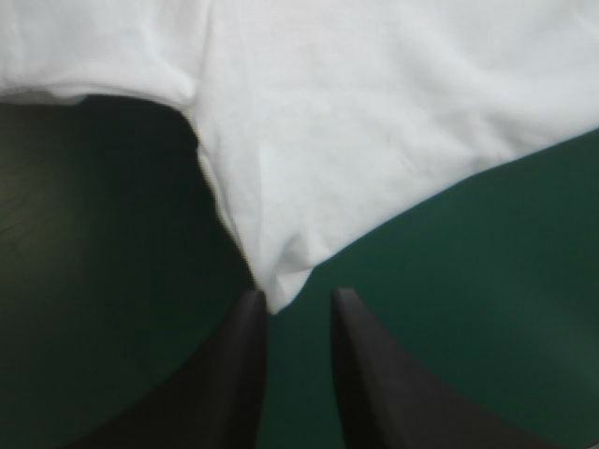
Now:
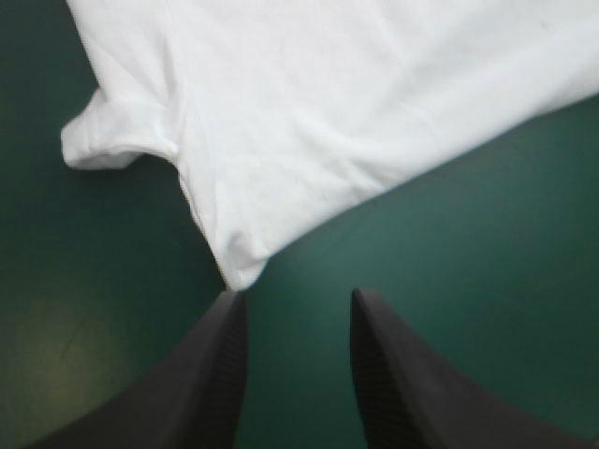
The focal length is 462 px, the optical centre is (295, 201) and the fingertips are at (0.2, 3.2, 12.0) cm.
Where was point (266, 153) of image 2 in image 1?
[342, 87]
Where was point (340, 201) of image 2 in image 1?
[450, 177]
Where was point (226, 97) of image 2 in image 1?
out of view
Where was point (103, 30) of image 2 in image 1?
out of view
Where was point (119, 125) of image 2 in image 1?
[70, 33]
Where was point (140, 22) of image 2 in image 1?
out of view
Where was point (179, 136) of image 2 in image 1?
[199, 63]
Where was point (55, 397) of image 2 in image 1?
out of view
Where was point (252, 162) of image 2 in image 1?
[317, 103]
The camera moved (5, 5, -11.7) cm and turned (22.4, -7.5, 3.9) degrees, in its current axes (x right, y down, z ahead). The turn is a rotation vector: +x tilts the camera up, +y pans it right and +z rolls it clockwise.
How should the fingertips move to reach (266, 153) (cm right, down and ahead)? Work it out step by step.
Same point in image 1: (342, 87)
Lens distortion: small
Without the rotation = (342, 87) rotated by (-22.4, 7.5, -3.9) degrees = (402, 265)
Disparity in x = 402 − 266 = 136 px
Pixels from centre = 402 − 295 = 107 px
Depth = (focal length × move right − pixels from centre × move ahead) / disparity = (462 × 5 − 107 × (-11.7)) / 136 = (2310 − (-1251.9)) / 136 = 3561.9 / 136 = 26.2 cm
Right of the camera = (x − centre x) × depth / focal length = (266 − 295) × 26.2 / 462 = -1.6 cm
Down from the camera = (y − centre y) × depth / focal length = (153 − 201) × 26.2 / 462 = -2.7 cm
From the fingertips = (right, down, depth) − fingertips = (-1.6, -2.7, 26.2) − (0.2, 3.2, 12.0) = (-1.8, -5.9, 14.2) cm
Between the fingers? no
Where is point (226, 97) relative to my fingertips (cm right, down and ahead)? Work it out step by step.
Same point in image 1: out of view, so can't triangulate
Depth ≈ 27.0 cm
Right of the camera = (x − centre x) × depth / focal length = (226 − 295) × 27.0 / 462 = -4.0 cm
Down from the camera = (y − centre y) × depth / focal length = (97 − 201) × 27.0 / 462 = -6.1 cm
From the fingertips = (right, down, depth) − fingertips = (-4.0, -6.1, 27.0) − (0.2, 3.2, 12.0) = (-4.2, -9.3, 15.0) cm
Between the fingers? no
